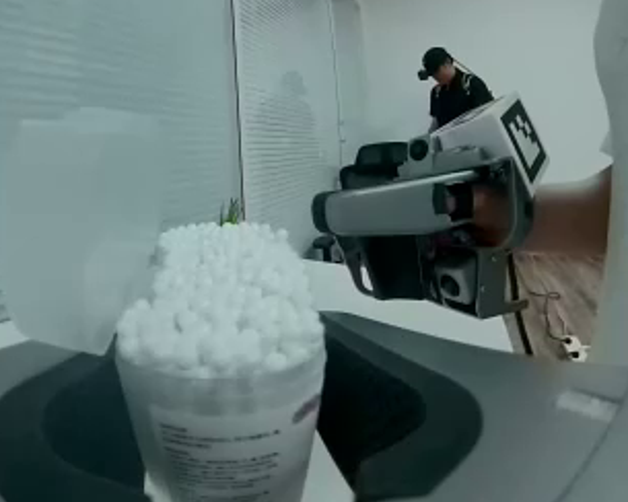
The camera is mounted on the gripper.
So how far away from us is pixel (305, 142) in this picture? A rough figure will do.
4 feet.
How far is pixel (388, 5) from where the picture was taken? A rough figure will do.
8 feet.
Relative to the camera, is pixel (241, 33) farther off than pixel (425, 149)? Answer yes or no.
Yes.
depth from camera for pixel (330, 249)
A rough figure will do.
5 feet.
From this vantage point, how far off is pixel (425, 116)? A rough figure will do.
8 feet.
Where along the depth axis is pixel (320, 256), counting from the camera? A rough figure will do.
5 feet.
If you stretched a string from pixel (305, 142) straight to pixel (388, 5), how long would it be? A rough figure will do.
7 feet.
